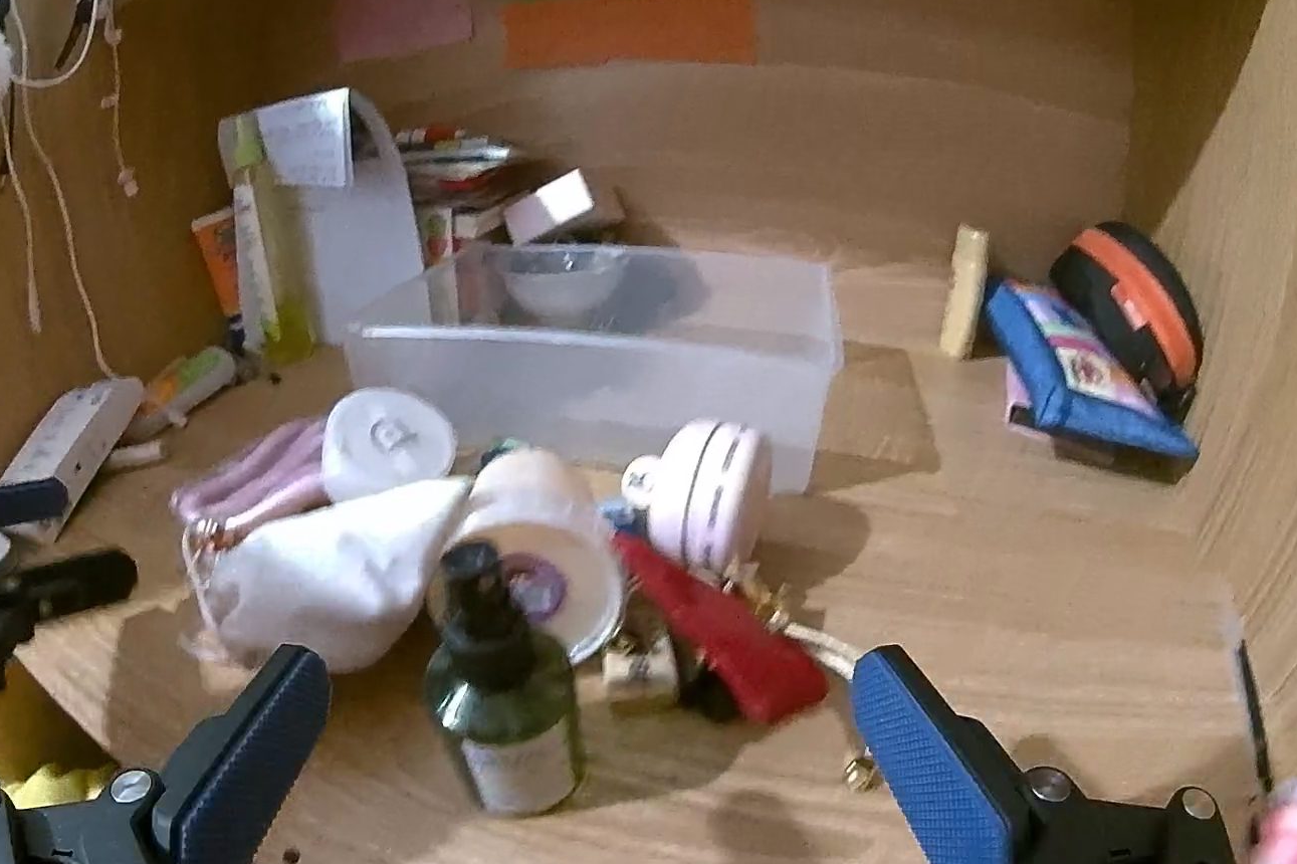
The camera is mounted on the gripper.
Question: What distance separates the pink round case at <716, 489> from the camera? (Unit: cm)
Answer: 21.6 cm.

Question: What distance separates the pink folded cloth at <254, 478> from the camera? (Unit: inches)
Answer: 11.9 in.

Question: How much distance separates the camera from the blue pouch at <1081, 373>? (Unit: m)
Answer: 0.270 m.

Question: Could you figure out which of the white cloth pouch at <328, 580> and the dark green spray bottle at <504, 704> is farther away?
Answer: The white cloth pouch.

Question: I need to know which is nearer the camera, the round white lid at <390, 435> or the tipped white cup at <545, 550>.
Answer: The tipped white cup.

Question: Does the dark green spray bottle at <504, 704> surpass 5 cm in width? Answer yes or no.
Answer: No.

